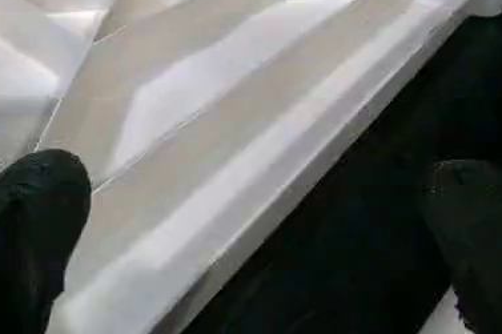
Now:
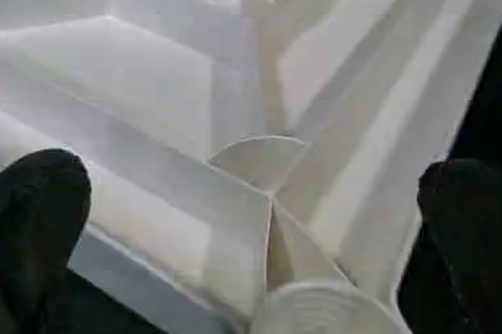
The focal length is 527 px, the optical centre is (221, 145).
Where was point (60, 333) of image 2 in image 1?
out of view
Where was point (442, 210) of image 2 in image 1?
on the gripper
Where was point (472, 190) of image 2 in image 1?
on the gripper
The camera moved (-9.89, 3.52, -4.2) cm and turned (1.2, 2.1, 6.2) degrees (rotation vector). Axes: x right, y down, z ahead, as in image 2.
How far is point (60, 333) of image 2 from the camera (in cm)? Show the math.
Same point in image 1: out of view, so can't triangulate
Depth by eye: about 19.8 cm
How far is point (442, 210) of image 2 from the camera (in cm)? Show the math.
Same point in image 1: it moves with the camera, so can't triangulate
Depth by eye: about 8.8 cm
